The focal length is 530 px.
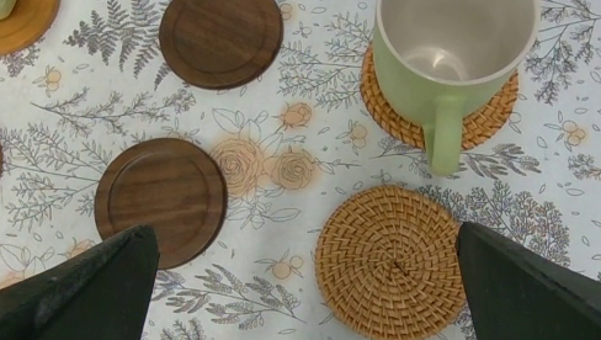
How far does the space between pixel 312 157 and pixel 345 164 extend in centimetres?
2.3

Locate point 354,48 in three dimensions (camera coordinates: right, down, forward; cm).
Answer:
(3.8, -8.7, 38.2)

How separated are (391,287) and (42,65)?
0.976ft

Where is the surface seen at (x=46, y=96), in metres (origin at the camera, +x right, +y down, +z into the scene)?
(-0.186, -0.053, 0.390)

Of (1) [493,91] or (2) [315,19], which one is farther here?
(2) [315,19]

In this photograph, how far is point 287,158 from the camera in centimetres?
36.6

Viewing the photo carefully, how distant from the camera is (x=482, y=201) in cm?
34.9

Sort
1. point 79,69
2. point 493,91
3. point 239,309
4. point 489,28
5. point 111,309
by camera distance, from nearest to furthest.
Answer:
1. point 111,309
2. point 493,91
3. point 489,28
4. point 239,309
5. point 79,69

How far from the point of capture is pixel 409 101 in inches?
11.80

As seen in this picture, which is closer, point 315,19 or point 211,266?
point 211,266

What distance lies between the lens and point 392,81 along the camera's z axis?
0.962 feet

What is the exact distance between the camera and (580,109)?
359 mm

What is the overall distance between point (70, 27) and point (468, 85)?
0.301m

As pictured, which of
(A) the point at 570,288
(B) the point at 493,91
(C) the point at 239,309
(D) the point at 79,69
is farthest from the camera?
(D) the point at 79,69

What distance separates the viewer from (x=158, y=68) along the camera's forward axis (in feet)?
1.276

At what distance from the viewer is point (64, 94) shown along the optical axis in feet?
1.279

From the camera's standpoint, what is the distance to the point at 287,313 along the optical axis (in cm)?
34.0

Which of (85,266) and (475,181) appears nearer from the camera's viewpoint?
(85,266)

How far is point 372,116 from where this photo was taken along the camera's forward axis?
366mm

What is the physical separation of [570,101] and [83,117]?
342mm

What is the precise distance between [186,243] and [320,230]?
0.088 m

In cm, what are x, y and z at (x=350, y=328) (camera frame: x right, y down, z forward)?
(3.1, 10.0, 33.5)

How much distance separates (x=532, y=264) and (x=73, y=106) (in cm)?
35.7
